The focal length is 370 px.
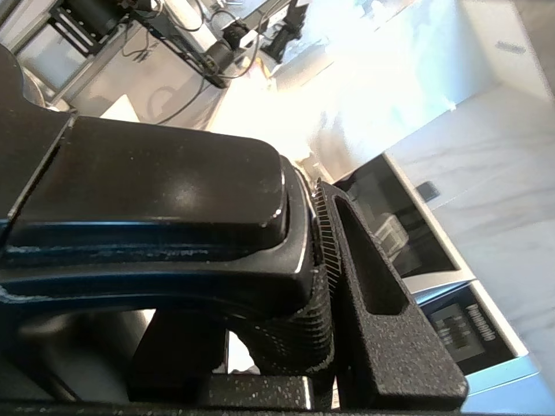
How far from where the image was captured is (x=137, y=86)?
55.17 inches

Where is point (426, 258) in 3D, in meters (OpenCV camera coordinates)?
(0.186, 0.064, 0.483)

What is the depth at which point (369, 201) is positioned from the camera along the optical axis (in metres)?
0.661

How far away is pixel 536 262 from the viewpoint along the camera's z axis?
28.91 inches

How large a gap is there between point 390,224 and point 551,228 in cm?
40.9

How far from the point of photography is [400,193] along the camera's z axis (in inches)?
23.59

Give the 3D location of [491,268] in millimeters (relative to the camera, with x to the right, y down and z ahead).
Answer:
(432, 123, 787)

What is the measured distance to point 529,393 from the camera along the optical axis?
1.276ft

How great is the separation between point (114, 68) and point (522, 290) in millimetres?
1427

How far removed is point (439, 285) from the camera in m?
0.439

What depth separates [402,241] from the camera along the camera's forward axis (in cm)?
53.7

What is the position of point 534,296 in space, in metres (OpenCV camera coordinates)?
(0.455, 0.157, 0.696)

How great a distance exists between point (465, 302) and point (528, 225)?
499 millimetres

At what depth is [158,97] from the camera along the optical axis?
4.661 ft

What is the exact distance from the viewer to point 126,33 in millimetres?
1067
